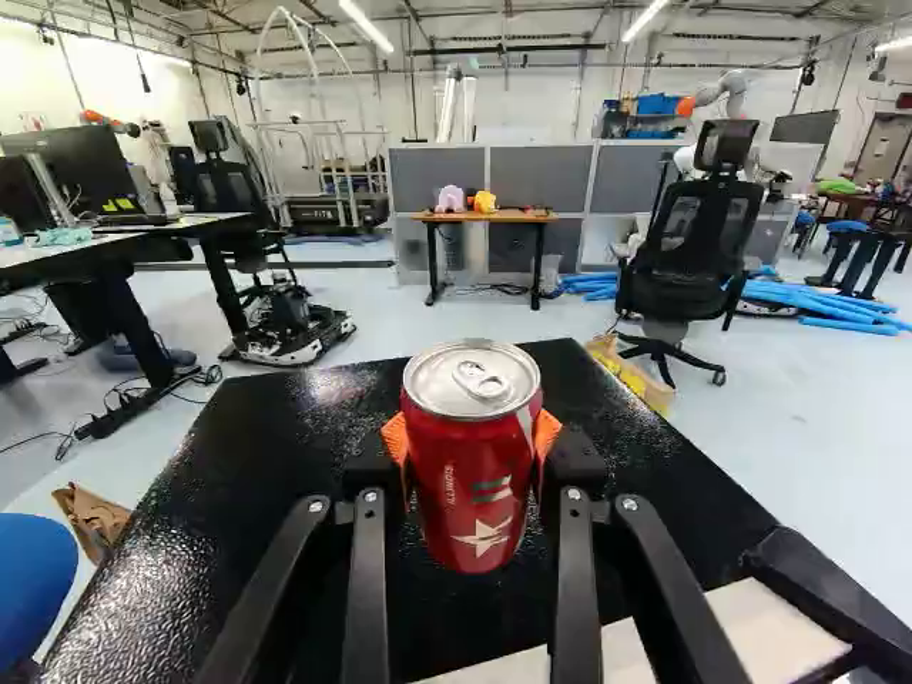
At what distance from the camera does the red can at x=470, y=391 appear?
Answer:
Somewhere near 12.8 centimetres.
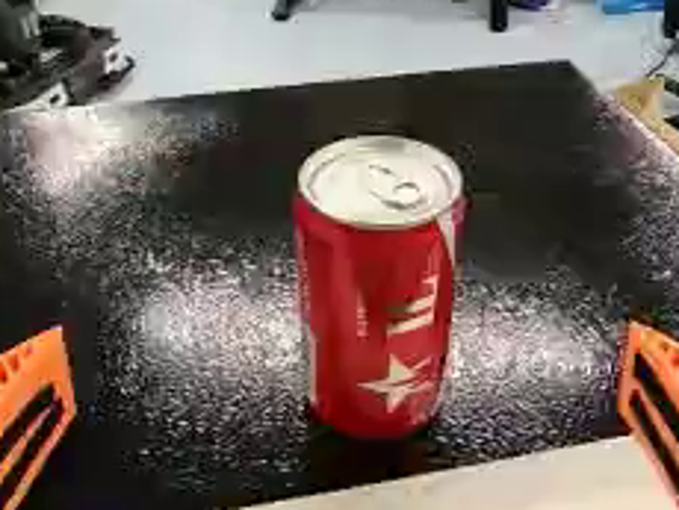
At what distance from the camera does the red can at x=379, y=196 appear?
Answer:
Somewhere near 22.8 centimetres.
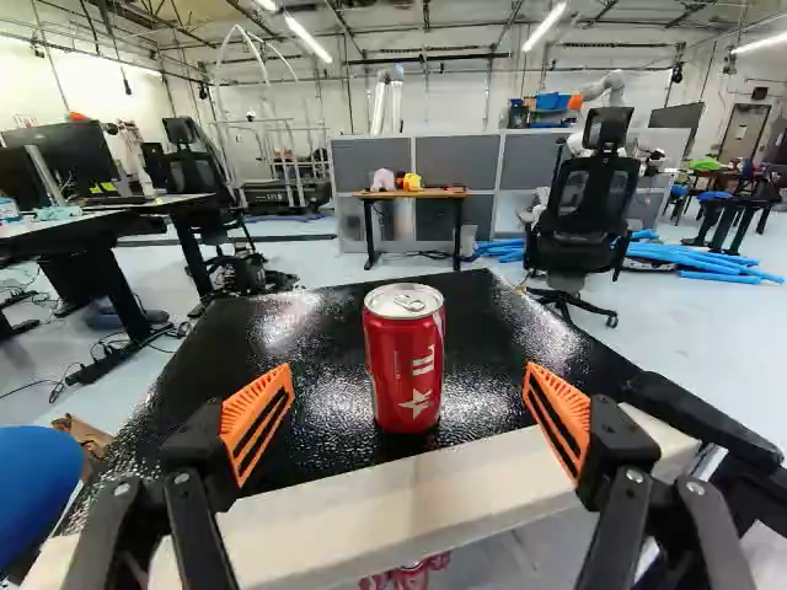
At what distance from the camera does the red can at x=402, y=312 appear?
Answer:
Somewhere near 18.5 centimetres.
